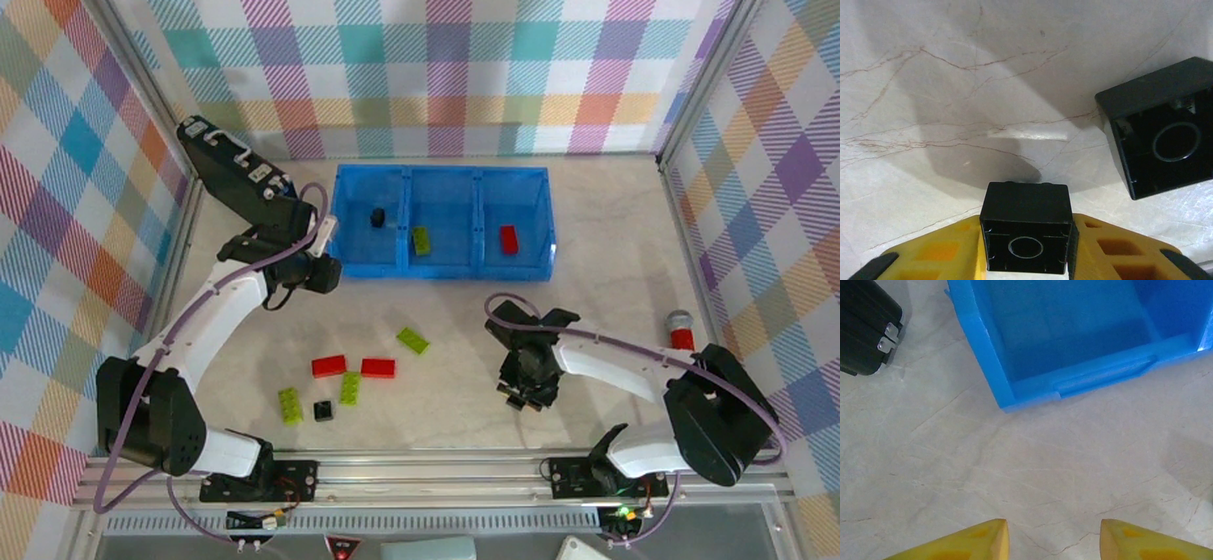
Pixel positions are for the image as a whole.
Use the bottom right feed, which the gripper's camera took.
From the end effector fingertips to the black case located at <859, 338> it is 8in.
